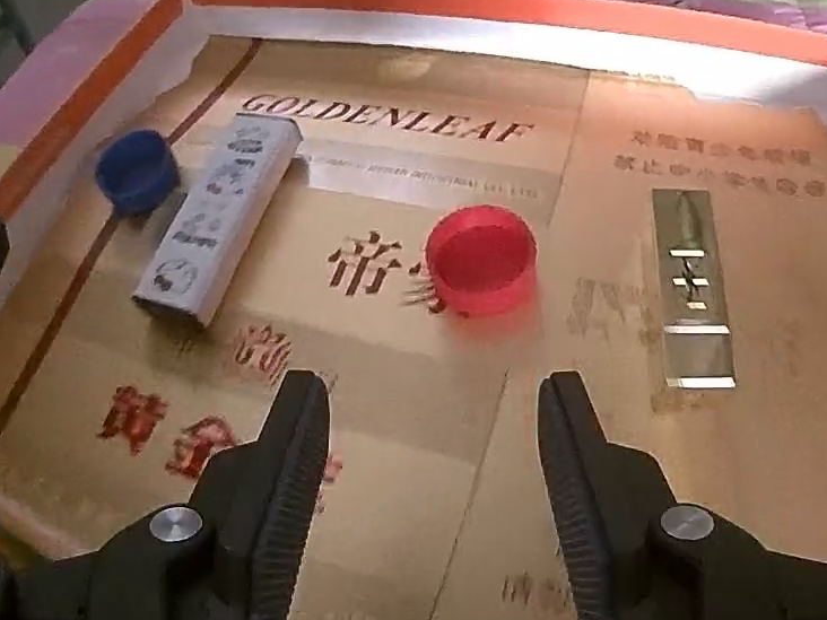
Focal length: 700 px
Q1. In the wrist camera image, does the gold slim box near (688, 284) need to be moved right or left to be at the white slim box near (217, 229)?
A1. left

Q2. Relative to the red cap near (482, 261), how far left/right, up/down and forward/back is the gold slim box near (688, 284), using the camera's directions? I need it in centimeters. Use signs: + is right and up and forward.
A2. (5.2, -0.5, -2.1)

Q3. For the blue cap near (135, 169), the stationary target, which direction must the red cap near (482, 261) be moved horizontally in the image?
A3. left

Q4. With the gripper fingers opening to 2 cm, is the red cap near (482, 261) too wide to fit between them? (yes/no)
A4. yes

